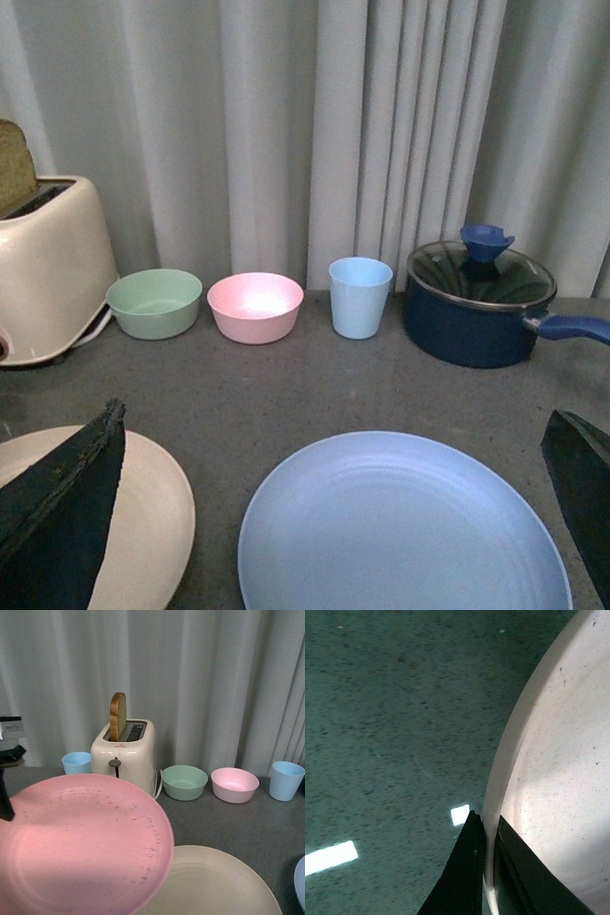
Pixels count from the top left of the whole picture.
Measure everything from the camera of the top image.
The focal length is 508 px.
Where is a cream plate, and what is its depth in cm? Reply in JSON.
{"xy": [155, 497], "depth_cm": 39.8}
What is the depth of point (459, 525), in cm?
39.3
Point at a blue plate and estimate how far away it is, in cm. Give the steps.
Position in the image: (403, 526)
Edges: (243, 520), (540, 520)
Apparent size = 540 - 243 = 297 px
True size ≈ 22.0 cm
Depth = focal length * true size / apparent size = 508 * 22.0 / 297 = 37.6 cm
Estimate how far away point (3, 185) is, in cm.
55.4
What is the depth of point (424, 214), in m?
0.669
